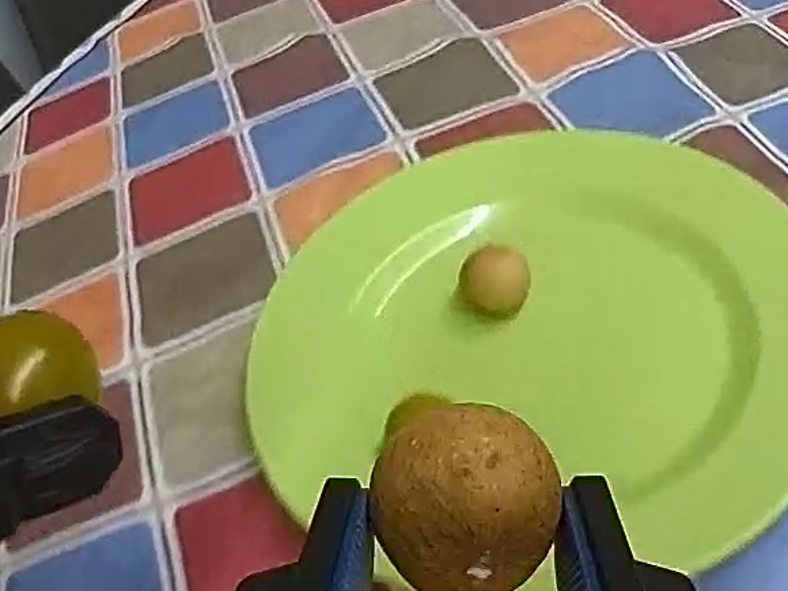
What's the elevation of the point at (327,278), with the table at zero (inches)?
0.7 inches

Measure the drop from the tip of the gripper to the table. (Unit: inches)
5.1 inches

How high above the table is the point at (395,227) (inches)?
0.6 inches

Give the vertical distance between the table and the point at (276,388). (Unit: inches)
0.7 inches

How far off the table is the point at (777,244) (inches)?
0.7 inches

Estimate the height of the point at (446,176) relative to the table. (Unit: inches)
0.7 inches

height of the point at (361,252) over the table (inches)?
0.6 inches

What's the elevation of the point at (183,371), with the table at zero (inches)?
0.0 inches

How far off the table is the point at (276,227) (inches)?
0.0 inches

